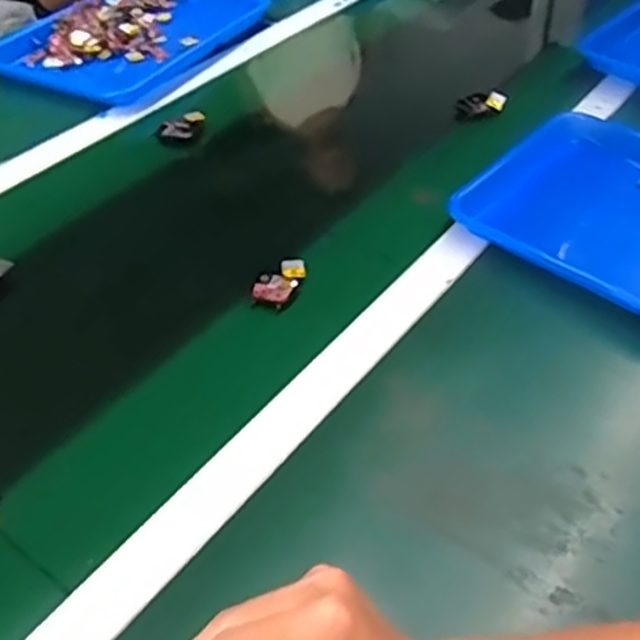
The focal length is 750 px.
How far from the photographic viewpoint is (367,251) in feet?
2.21

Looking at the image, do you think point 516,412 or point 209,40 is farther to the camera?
point 209,40

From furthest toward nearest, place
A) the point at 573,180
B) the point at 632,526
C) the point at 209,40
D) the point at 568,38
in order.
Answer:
the point at 568,38 > the point at 209,40 > the point at 573,180 > the point at 632,526

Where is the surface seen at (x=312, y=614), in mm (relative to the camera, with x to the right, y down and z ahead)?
(-3, 134, 349)

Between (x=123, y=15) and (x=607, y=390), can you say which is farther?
(x=123, y=15)

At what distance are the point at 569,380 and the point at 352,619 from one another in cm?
30.0

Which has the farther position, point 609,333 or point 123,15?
point 123,15

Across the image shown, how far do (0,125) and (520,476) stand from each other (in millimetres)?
690

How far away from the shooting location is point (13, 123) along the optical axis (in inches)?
34.12

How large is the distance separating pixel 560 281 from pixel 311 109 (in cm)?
155.5

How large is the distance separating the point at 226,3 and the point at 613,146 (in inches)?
23.96

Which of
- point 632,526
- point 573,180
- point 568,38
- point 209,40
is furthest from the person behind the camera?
point 568,38

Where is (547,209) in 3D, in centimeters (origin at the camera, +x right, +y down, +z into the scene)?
(20.9, -10.2, 67.5)

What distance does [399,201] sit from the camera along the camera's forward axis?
28.38 inches

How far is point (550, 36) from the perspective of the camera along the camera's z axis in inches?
72.76

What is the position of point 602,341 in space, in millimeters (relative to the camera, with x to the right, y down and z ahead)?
(235, 18, 611)

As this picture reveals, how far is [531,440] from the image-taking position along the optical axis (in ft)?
1.73

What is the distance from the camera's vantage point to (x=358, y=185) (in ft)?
7.41

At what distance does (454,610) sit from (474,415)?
14.2 centimetres

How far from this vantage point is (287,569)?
476mm

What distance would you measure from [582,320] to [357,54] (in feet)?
4.91

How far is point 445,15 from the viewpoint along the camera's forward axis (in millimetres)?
1470

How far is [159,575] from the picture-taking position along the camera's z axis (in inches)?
18.53
